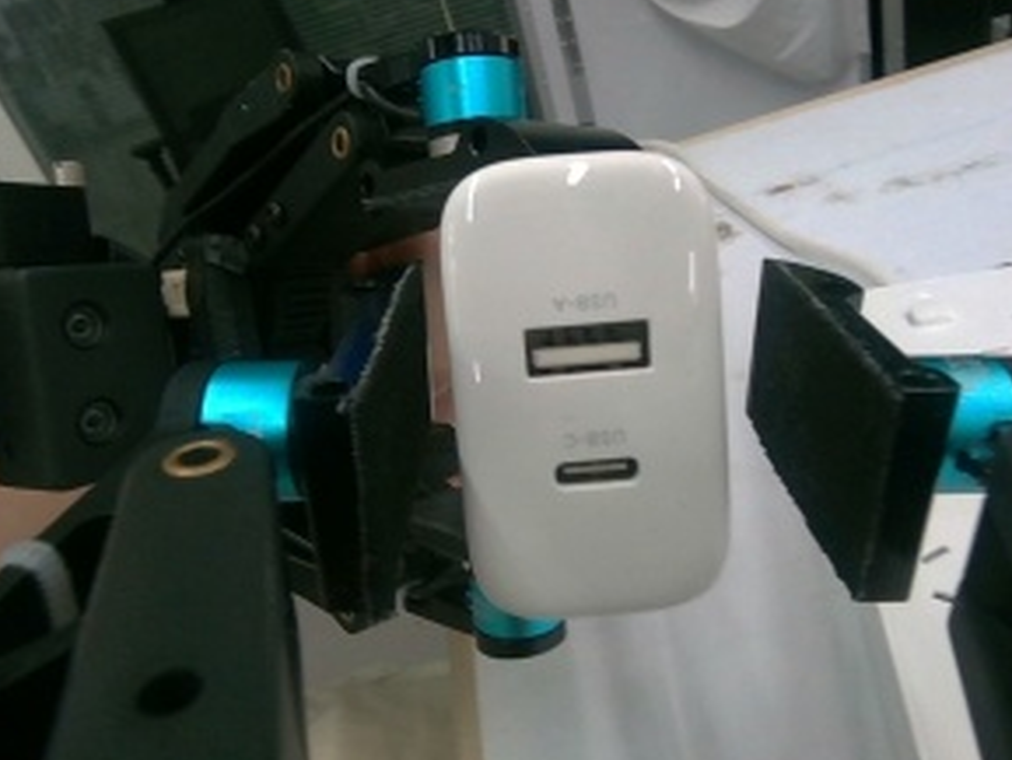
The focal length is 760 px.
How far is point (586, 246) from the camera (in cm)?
8.5
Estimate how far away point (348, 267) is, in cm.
16.3
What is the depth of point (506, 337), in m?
0.087
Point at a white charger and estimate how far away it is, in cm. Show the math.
Pixel: (576, 232)
Edges: (572, 155), (603, 609)
Apparent size = √((603 - 572)² + (609 - 155)²) = 455 px
Real size ≈ 5.4 cm
Distance = focal length × real size / apparent size = 760 × 5.4 / 455 = 9.0 cm
